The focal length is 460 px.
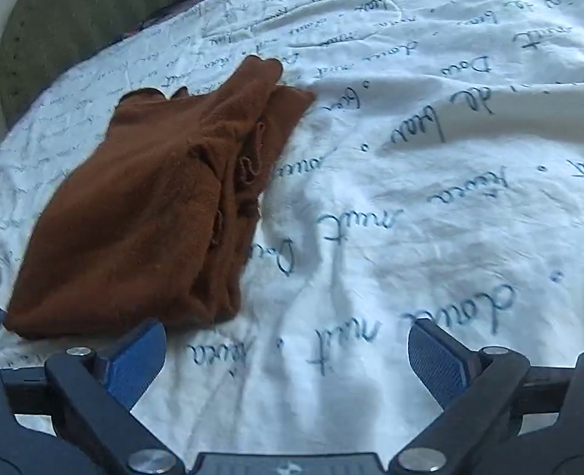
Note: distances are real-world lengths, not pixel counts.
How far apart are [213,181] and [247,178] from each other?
0.109ft

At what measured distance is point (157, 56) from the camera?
0.654m

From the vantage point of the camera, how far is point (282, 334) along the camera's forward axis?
213 millimetres

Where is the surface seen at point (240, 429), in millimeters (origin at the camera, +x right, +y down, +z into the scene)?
(-22, 82, 186)

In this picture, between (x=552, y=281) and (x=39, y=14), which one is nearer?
(x=552, y=281)

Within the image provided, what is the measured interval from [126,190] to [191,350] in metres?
0.120

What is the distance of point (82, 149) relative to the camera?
53.2 cm

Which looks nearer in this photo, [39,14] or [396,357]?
[396,357]

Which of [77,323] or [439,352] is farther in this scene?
[77,323]

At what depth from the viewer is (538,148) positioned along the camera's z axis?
0.206m

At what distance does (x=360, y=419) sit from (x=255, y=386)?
0.055m

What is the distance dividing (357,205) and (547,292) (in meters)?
0.118

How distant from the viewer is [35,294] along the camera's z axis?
292 millimetres

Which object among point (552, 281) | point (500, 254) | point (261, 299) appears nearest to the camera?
point (552, 281)

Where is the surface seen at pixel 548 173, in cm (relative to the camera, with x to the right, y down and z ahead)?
(12.0, -2.9, 19.1)

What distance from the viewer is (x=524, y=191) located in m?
0.191

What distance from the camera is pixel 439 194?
22.3 cm

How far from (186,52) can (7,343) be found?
0.439 meters

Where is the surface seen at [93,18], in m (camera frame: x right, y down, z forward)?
(-0.560, -0.611, 1.103)

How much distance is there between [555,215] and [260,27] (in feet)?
1.536

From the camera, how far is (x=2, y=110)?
1084 mm

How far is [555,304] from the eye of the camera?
15.1 cm

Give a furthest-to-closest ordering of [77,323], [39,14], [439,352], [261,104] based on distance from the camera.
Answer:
[39,14] → [261,104] → [77,323] → [439,352]
